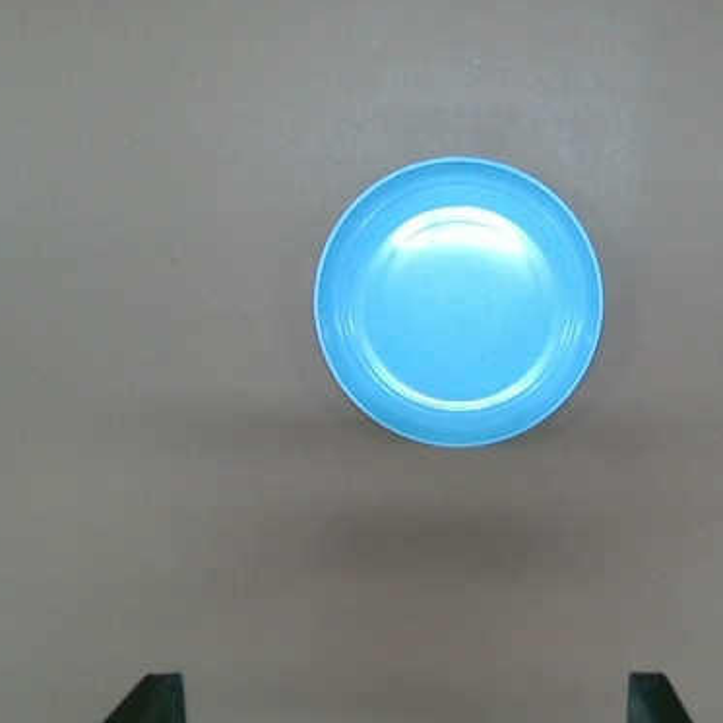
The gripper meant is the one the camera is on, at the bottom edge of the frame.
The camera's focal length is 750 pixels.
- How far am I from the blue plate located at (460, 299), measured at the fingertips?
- Roughly 15.4 inches
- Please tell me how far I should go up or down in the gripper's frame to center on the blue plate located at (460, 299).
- 4.1 inches up
